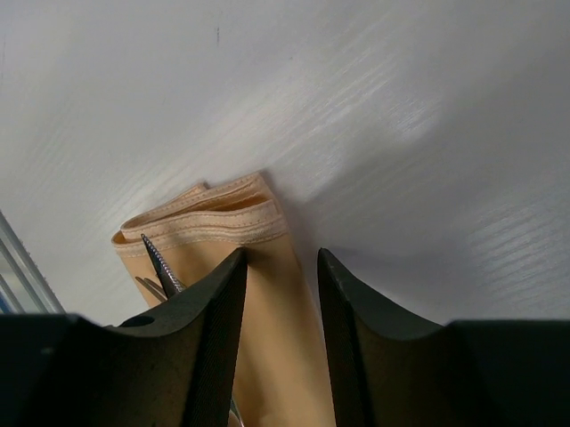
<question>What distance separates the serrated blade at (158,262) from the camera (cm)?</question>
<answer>15.6 centimetres, roughly.</answer>
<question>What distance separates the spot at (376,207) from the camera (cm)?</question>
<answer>13.4 centimetres, roughly.</answer>
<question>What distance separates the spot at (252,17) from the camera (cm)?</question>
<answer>13.4 centimetres, roughly.</answer>
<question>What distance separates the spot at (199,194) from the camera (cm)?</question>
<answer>16.1 centimetres, roughly.</answer>
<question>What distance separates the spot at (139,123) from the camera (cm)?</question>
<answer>17.3 centimetres, roughly.</answer>
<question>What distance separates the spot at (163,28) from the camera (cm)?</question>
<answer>15.3 centimetres, roughly.</answer>
